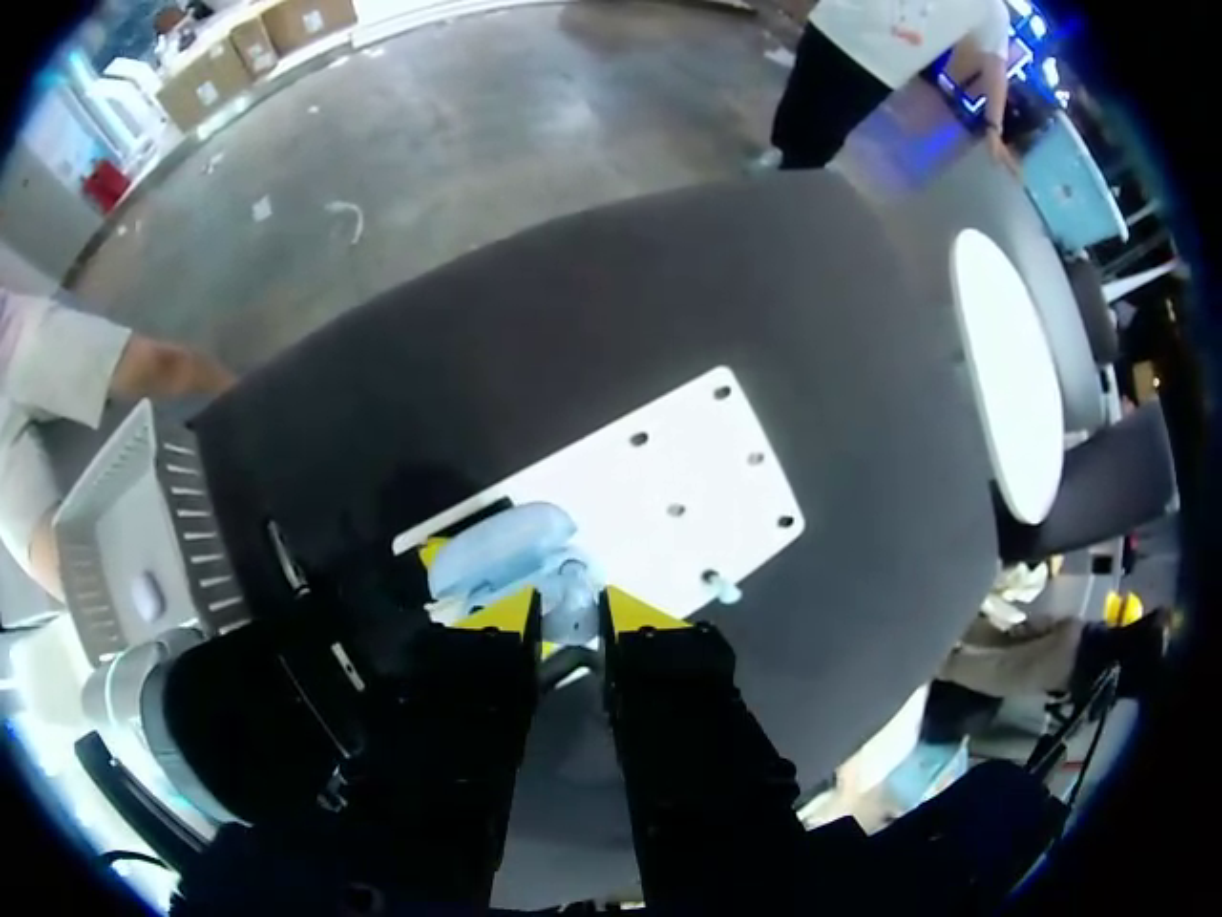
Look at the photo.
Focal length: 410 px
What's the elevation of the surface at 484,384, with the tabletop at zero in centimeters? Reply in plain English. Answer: It's 0.0 cm up.
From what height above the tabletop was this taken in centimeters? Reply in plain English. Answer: The camera is at 29.1 cm.
